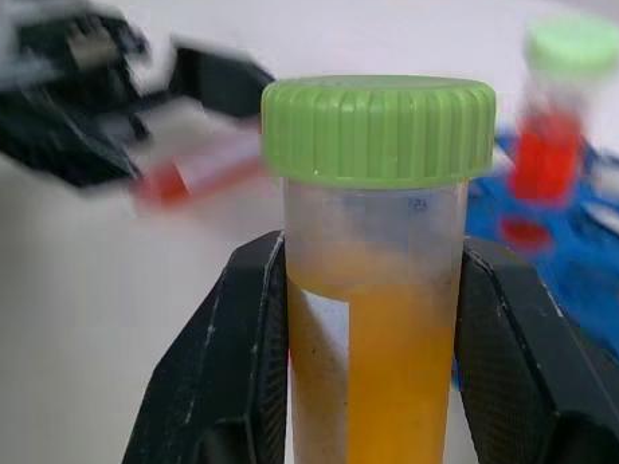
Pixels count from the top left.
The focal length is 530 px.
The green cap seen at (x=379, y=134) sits 0.066 meters from the camera.
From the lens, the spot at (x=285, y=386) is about 0.078 meters away.
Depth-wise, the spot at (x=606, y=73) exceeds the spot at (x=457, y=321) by 0.097 meters.
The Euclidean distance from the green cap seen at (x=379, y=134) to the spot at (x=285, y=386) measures 0.039 meters.
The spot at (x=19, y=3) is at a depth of 0.199 meters.
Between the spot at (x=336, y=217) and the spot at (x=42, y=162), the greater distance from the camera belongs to the spot at (x=42, y=162).
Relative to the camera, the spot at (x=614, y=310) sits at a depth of 0.192 meters.
